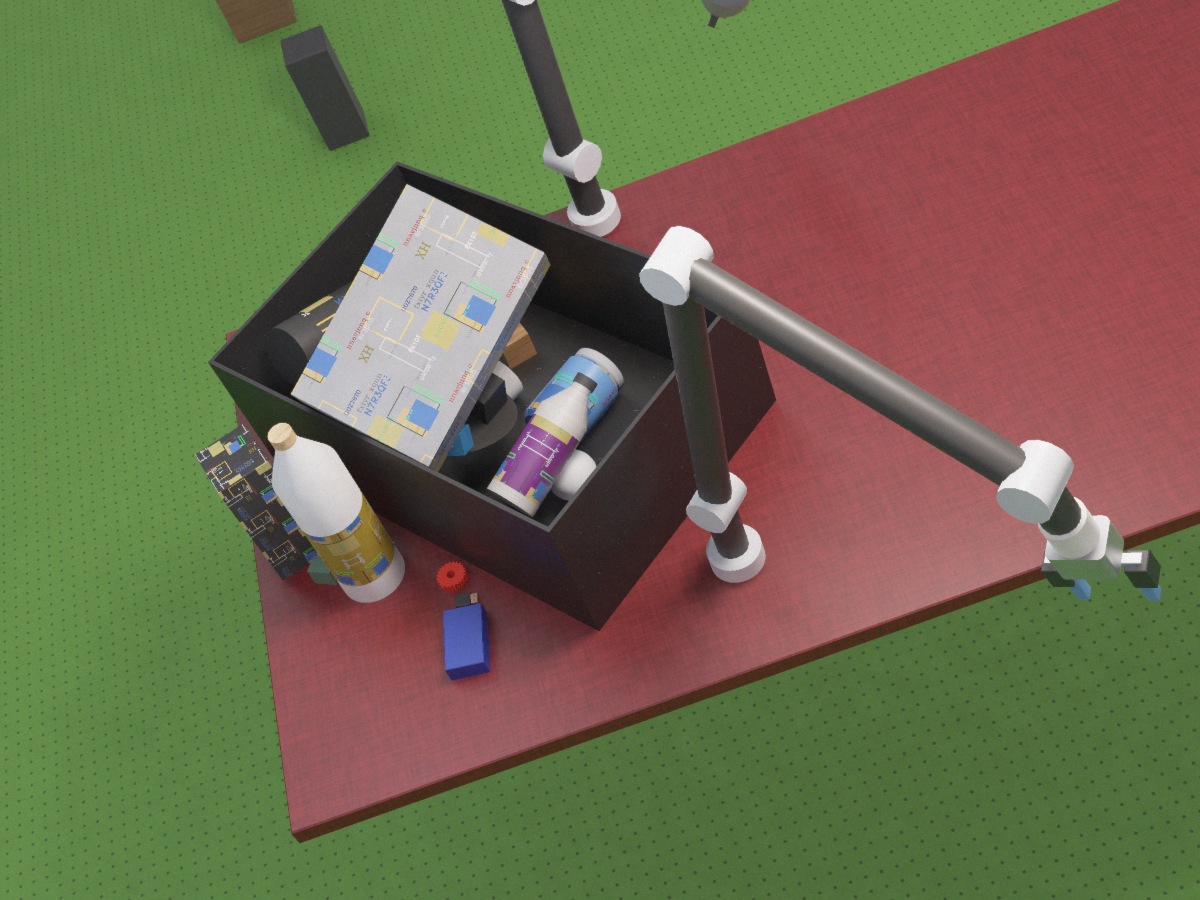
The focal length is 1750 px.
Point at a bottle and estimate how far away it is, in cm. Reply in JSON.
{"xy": [544, 447], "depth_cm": 218.7}
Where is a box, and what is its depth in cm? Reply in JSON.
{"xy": [256, 500], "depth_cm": 223.0}
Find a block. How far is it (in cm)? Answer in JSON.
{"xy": [321, 572], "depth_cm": 230.0}
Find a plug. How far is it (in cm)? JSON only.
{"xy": [466, 599], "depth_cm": 223.4}
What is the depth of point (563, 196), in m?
3.98
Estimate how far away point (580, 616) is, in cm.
216.3
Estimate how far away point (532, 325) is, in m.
2.50
